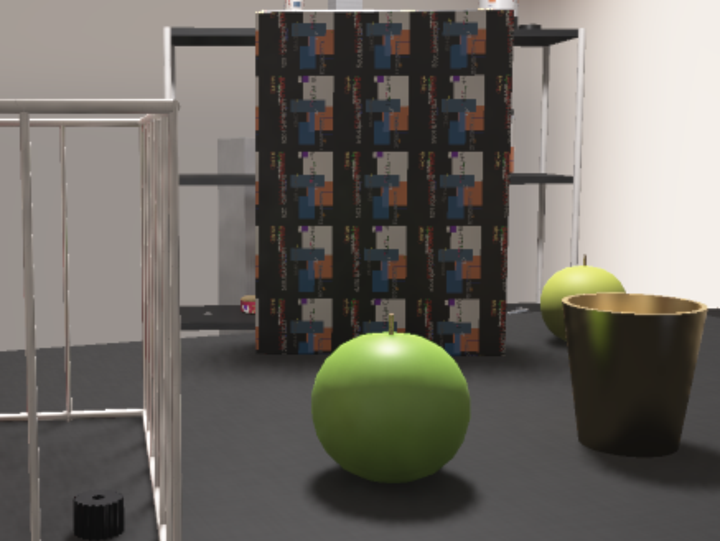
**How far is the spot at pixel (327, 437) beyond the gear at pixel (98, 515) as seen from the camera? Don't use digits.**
Seven centimetres.

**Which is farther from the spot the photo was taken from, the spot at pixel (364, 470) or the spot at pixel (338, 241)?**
The spot at pixel (338, 241).

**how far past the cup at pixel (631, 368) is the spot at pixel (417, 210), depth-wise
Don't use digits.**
Twenty-six centimetres.

